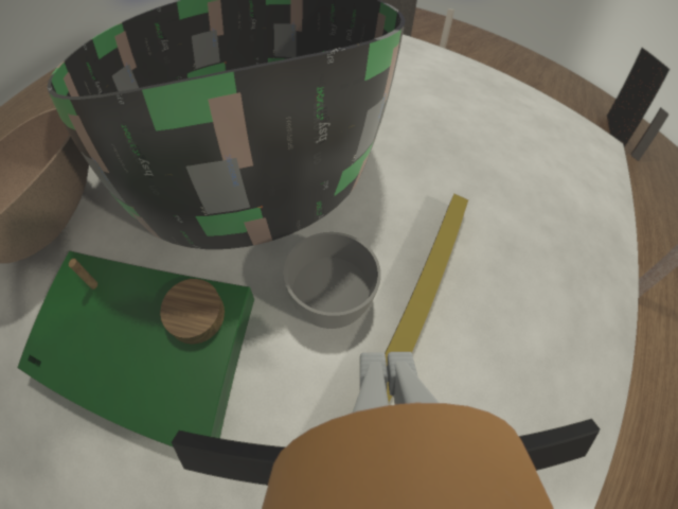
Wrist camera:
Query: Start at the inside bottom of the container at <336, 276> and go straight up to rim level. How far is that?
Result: 2.1 centimetres
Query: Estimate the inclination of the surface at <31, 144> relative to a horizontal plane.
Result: 78 deg
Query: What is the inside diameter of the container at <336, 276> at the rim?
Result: 4.8 centimetres
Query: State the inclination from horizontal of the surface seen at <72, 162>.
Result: 85 deg
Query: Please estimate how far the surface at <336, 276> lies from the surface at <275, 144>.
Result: 8.6 centimetres
